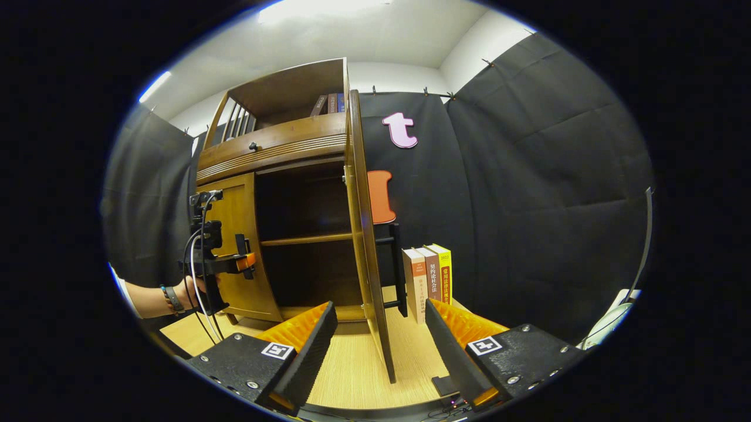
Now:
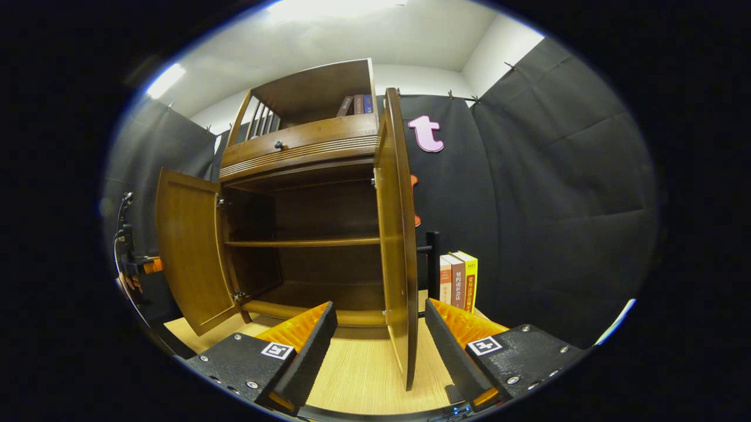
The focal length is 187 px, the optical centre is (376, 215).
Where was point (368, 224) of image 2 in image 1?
[345, 221]
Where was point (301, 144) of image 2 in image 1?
[275, 144]
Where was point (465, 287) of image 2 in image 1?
[440, 279]
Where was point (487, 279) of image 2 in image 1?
[463, 271]
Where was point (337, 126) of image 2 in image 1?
[309, 125]
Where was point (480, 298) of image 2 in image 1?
[457, 289]
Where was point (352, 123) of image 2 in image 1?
[324, 123]
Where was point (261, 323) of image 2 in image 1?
[246, 325]
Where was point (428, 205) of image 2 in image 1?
[402, 200]
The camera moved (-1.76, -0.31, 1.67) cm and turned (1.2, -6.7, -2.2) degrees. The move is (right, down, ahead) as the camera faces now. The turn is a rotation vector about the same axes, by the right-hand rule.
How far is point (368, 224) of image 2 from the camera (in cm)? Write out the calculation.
In image 1: (345, 221)
Lens distortion: small
Corrected for the turn = (345, 221) rotated by (-1.2, 6.7, 2.2) degrees = (367, 224)
Disparity in x = 367 - 368 = -1 px, too small to triangulate
Estimated depth ~ 82.1 cm
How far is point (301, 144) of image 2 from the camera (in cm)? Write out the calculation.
In image 1: (275, 144)
Lens distortion: too large to triangulate
Estimated depth ~ 48.3 cm
